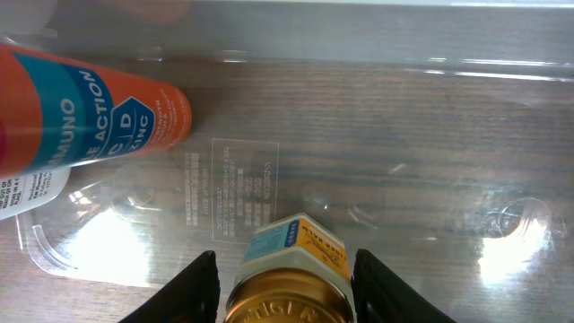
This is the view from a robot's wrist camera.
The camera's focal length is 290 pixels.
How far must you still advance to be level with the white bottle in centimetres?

2.6

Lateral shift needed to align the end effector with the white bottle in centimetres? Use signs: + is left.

10.1

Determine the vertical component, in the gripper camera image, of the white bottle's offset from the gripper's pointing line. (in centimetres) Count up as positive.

1.2

